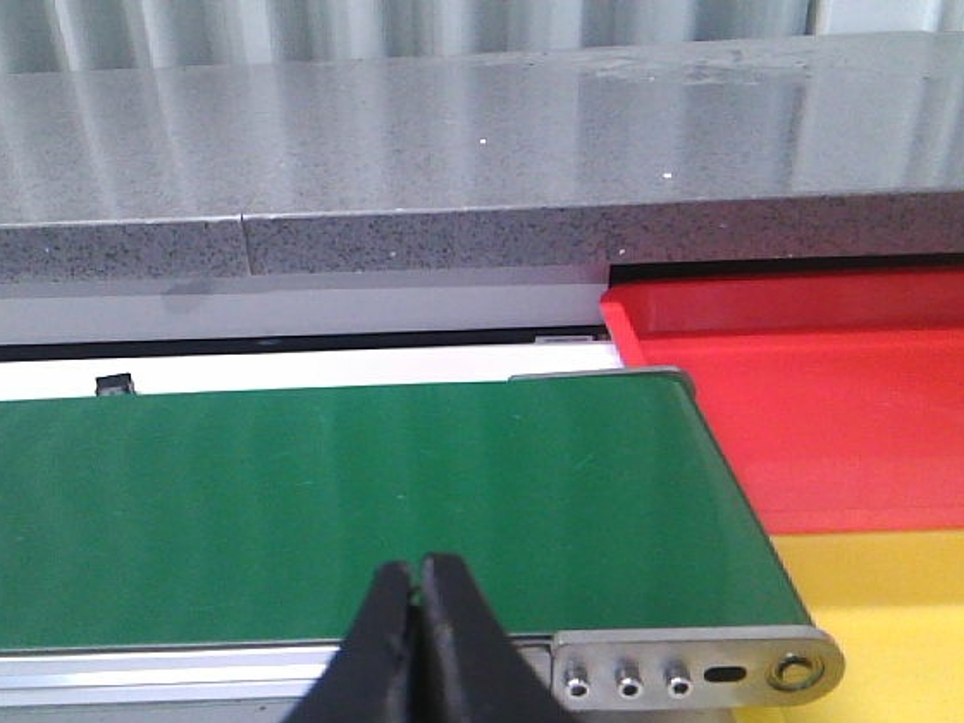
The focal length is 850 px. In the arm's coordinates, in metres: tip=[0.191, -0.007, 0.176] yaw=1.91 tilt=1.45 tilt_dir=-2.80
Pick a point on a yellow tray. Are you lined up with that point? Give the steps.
Yellow tray: at (887, 653)
Spot straight below the gripper: below the picture
Offset right in the picture ≈ 0.152 m
Offset up in the picture ≈ 0.143 m
Picture right, in the arm's axes = (cos(yaw), sin(yaw)) = (cos(1.91), sin(1.91)) = (-0.333, 0.943)
Picture up, in the arm's axes = (-sin(yaw), cos(yaw)) = (-0.943, -0.333)
Move = offset right × picture right + offset up × picture up = 0.152 × (-0.333, 0.943) + 0.143 × (-0.943, -0.333) = (-0.185, 0.096) m
Goal = tip + move = (0.191, -0.007) + (-0.185, 0.096) = (0.006, 0.089) m
Length of the move = √((-0.185)² + 0.096²) = 0.208 m
Lined up (within 0.02 m)? 0.208 ≥ 0.02, so no
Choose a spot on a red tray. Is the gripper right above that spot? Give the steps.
Red tray: at (799, 405)
Spot straight below the gripper: below the picture
Offset right in the picture ≈ 0.190 m
Offset up in the picture ≈ 0.319 m
Picture right, in the arm's axes = (cos(yaw), sin(yaw)) = (cos(1.91), sin(1.91)) = (-0.333, 0.943)
Picture up, in the arm's axes = (-sin(yaw), cos(yaw)) = (-0.943, -0.333)
Move = offset right × picture right + offset up × picture up = 0.190 × (-0.333, 0.943) + 0.319 × (-0.943, -0.333) = (-0.364, 0.073) m
Goal = tip + move = (0.191, -0.007) + (-0.364, 0.073) = (-0.173, 0.066) m
Length of the move = √((-0.364)² + 0.073²) = 0.371 m
Lined up (within 0.02 m)? 0.371 ≥ 0.02, so no
